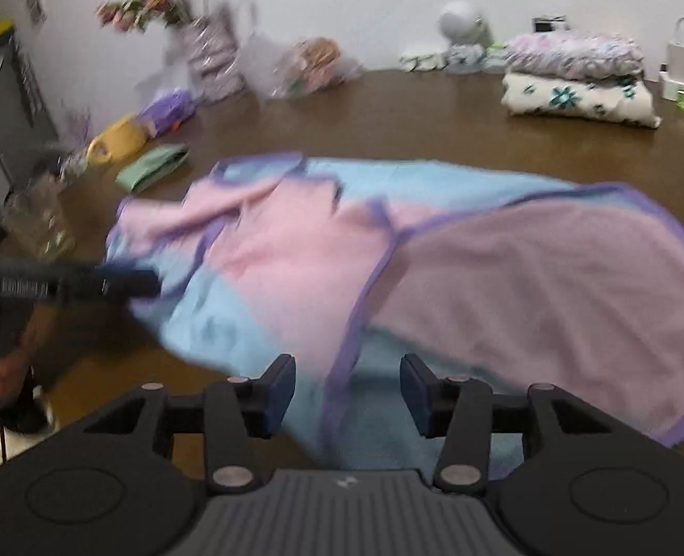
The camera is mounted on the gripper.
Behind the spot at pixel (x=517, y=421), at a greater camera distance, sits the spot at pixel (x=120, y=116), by 59 in.
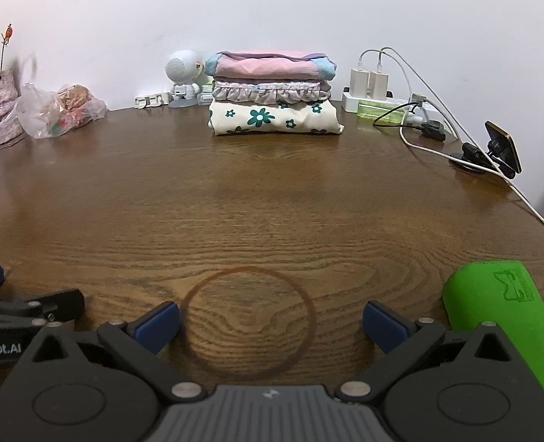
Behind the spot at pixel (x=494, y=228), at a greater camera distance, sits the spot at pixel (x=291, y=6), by 11 in.
